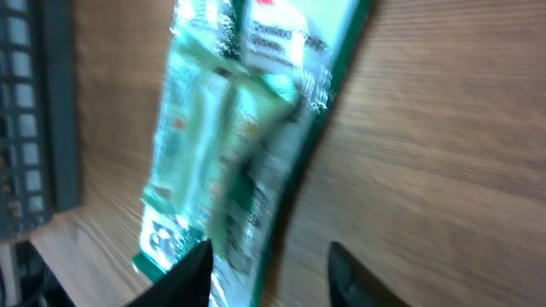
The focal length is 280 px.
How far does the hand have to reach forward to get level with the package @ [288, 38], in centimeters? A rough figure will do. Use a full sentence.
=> The fingertips would draw level with the package @ [288, 38] after a forward move of 8 centimeters.
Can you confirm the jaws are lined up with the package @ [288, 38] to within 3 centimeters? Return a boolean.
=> False
